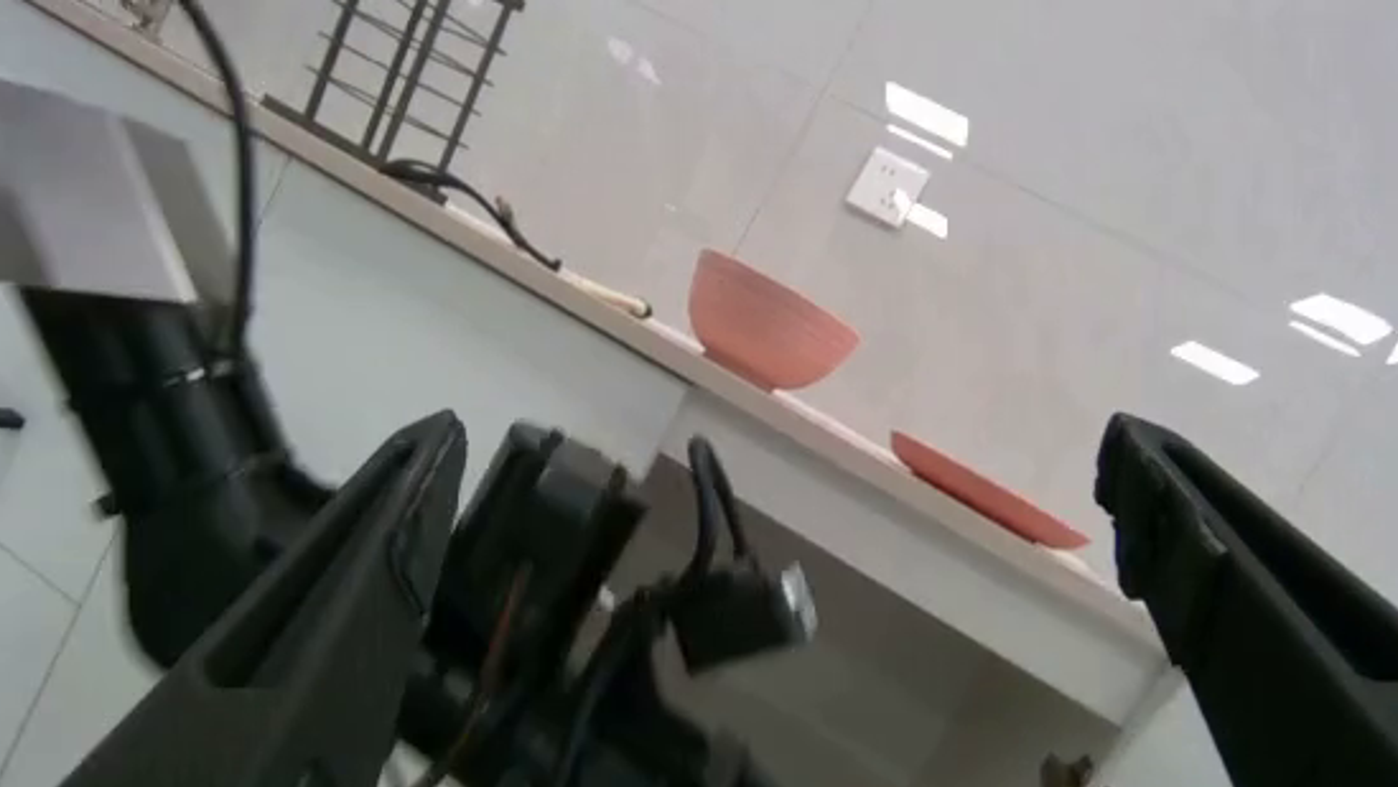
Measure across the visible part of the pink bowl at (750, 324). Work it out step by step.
Physical span ≈ 12.6 cm
Edges: (691, 293), (833, 368)
Apparent span = sqrt((833 - 691)^2 + (368 - 293)^2) = 161 px
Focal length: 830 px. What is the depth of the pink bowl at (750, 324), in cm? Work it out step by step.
Depth = focal length * physical span / apparent span = 830 * 12.6 / 161 = 65.0 cm
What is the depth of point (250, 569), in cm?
26.5
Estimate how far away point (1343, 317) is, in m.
1.02
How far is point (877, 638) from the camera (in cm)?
100.4
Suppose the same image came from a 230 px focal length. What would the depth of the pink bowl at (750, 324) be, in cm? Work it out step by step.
Depth = focal length * physical span / apparent span = 230 * 12.6 / 161 = 18.0 cm
